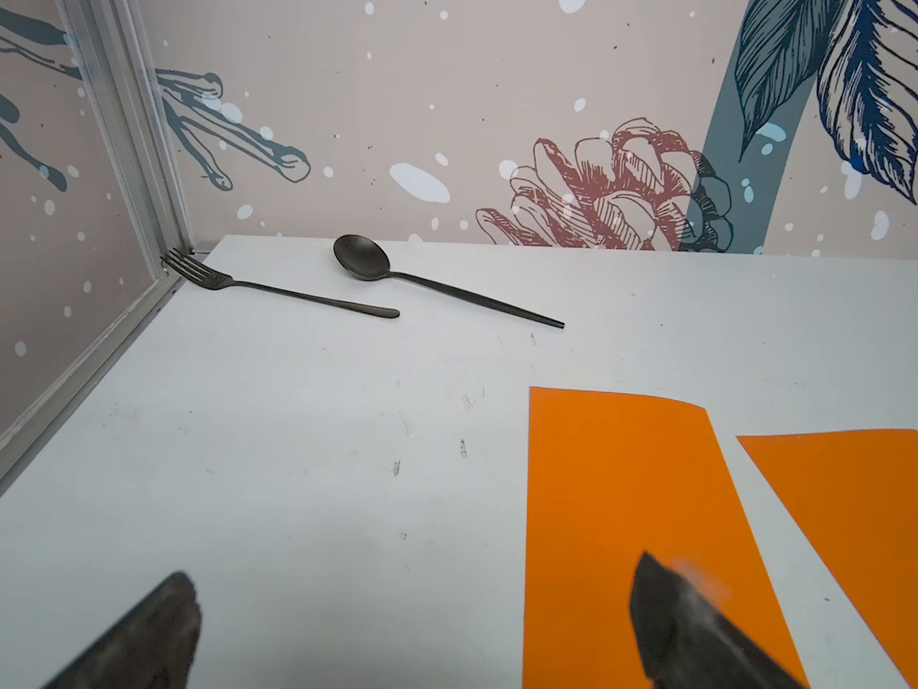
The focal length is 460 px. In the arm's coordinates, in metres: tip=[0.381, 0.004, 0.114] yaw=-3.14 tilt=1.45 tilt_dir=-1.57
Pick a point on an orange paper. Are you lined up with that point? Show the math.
Orange paper: at (902, 548)
Where the gripper would land if lowered vertically: below the picture
Error right in the picture ≈ 0.234 m
Error up in the picture ≈ 0.074 m
Picture right, in the arm's axes = (cos(yaw), sin(yaw)) = (cos(-3.14), sin(-3.14)) = (-1.000, -0.002)
Picture up, in the arm's axes = (-sin(yaw), cos(yaw)) = (0.002, -1.000)
Move = error right * picture right + error up * picture up = 0.234 * (-1.000, -0.002) + 0.074 * (0.002, -1.000) = (-0.234, -0.074) m
Target = tip + move = (0.381, 0.004) + (-0.234, -0.074) = (0.147, -0.070) m
Length of the move = sqrt((-0.234)^2 + (-0.074)^2) = 0.245 m
Lined up (within 0.02 m)? 0.245 >= 0.02, so no
